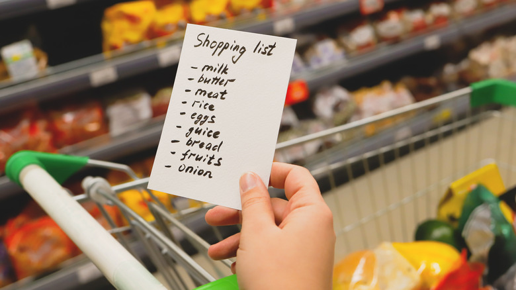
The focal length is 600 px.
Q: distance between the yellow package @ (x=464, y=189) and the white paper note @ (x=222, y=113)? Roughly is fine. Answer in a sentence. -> The white paper note @ (x=222, y=113) lies at a distance from the yellow package @ (x=464, y=189) of about 49 centimetres.
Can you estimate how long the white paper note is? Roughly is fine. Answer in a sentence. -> The maximum extent of the white paper note is roughly 16 centimetres.
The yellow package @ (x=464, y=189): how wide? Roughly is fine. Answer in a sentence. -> Side to side, the width of the yellow package @ (x=464, y=189) is about 11 centimetres.
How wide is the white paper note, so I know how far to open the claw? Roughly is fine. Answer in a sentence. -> For the white paper note, the width is 10 centimetres.
